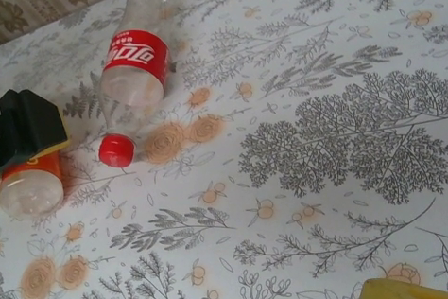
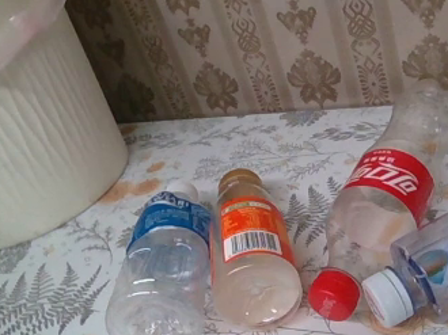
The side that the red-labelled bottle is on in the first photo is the left.
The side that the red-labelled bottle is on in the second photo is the right.
